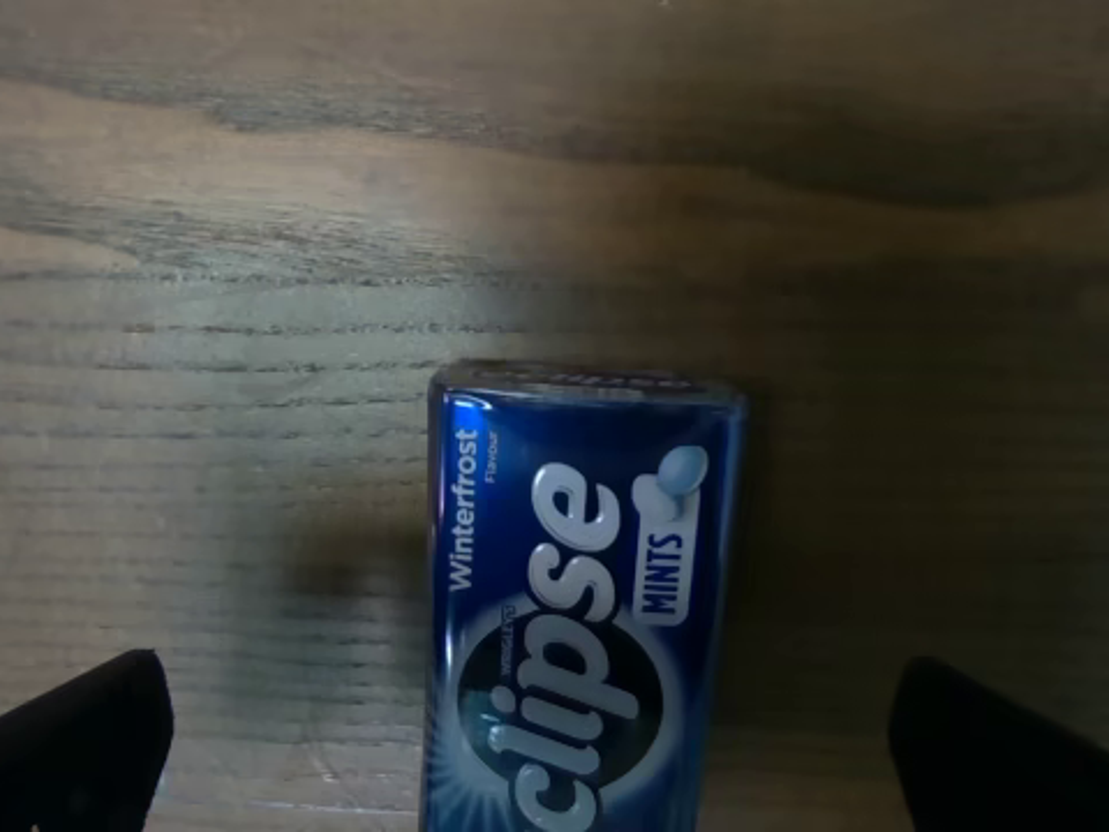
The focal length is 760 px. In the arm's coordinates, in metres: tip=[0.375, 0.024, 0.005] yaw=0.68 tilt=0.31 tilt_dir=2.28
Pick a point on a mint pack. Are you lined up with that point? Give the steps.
Mint pack: at (585, 625)
Where the gripper would land: (540, 655)
Offset right in the picture ≈ 0.006 m
Offset up in the picture ≈ 0.006 m
Picture right, in the arm's axes = (cos(yaw), sin(yaw)) = (cos(0.68), sin(0.68)) = (0.778, 0.629)
Picture up, in the arm's axes = (-sin(yaw), cos(yaw)) = (-0.629, 0.778)
Move = offset right * picture right + offset up * picture up = 0.006 * (0.778, 0.629) + 0.006 * (-0.629, 0.778) = (0.001, 0.008) m
Target = tip + move = (0.375, 0.024) + (0.001, 0.008) = (0.376, 0.032) m
Distance to move = sqrt(0.001^2 + 0.008^2) = 0.008 m
Lined up (within 0.02 m)? 0.008 < 0.02, so yes
